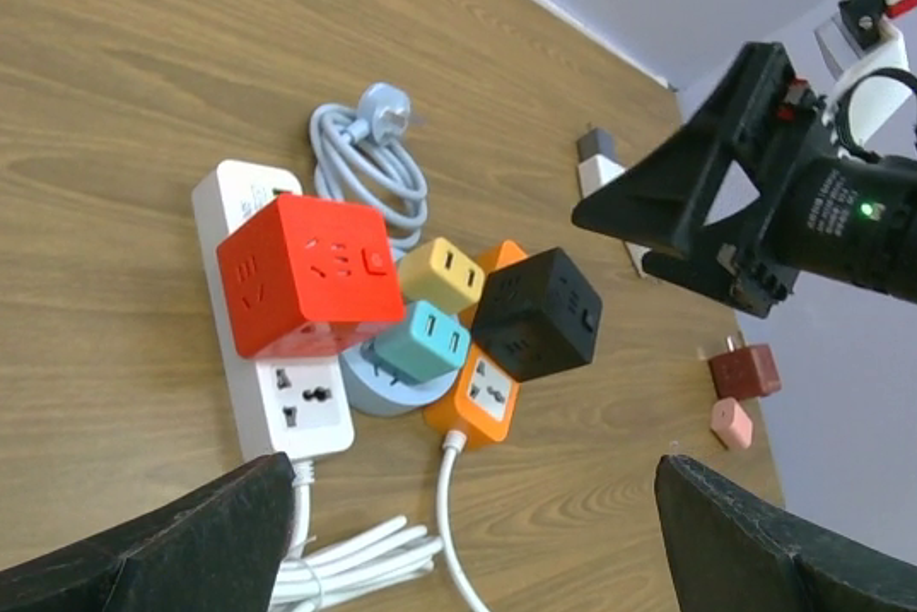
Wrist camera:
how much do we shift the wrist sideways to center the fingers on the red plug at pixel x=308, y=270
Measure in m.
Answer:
Left: 0.077 m
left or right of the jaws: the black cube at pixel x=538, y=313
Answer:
Right
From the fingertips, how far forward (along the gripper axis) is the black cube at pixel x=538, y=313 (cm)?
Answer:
20.6 cm
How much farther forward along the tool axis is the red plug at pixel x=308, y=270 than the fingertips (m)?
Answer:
0.141 m
